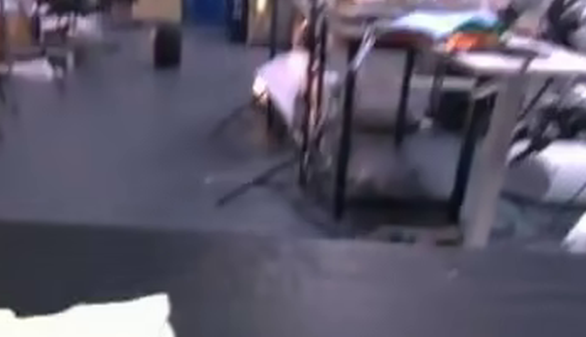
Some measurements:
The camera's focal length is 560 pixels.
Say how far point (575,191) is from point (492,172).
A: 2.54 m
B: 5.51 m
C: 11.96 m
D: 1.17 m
D
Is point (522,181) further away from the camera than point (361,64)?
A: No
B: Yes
B
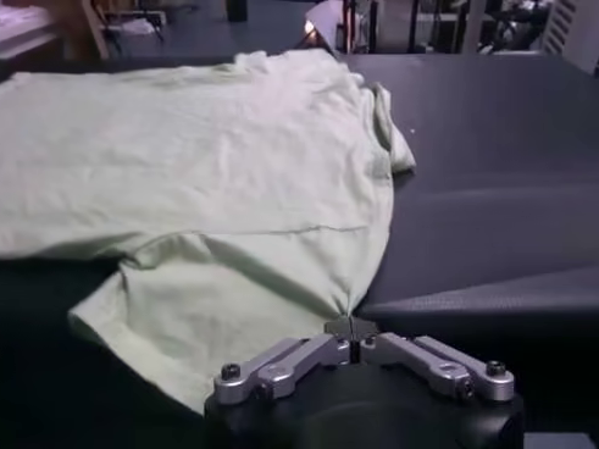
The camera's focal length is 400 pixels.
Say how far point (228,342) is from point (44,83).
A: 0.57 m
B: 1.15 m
A
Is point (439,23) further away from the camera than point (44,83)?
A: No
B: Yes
B
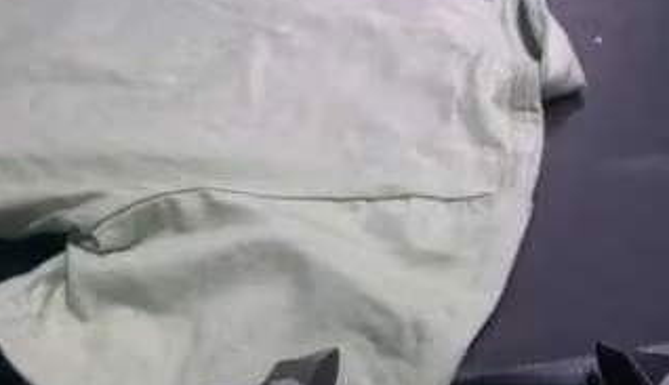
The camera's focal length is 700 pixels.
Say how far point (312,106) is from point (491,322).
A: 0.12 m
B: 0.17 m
B
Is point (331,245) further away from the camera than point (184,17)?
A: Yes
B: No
B
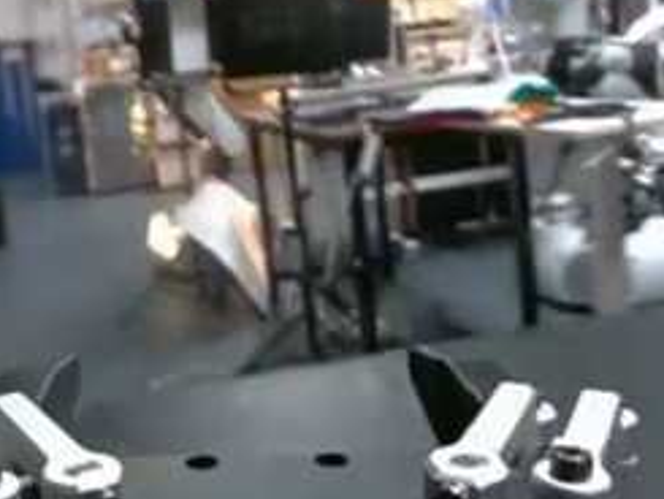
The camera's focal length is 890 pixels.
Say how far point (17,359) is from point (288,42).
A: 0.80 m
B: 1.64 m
B
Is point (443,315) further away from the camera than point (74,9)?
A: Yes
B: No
B
